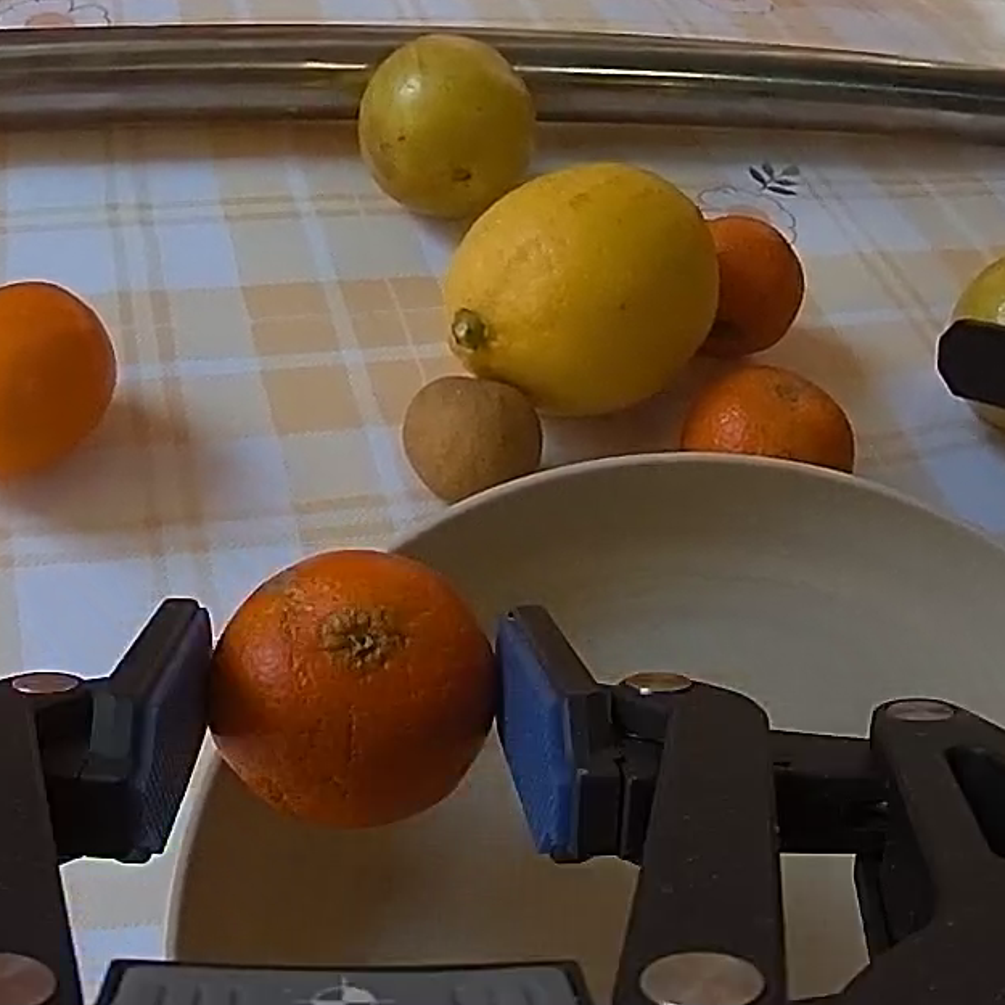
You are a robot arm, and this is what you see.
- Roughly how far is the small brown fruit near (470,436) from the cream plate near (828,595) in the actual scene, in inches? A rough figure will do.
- They're about 3 in apart.
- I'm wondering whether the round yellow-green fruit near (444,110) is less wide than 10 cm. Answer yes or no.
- Yes
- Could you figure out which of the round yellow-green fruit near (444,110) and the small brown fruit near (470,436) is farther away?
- It's the round yellow-green fruit.
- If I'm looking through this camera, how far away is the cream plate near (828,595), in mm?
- Somewhere near 225 mm.
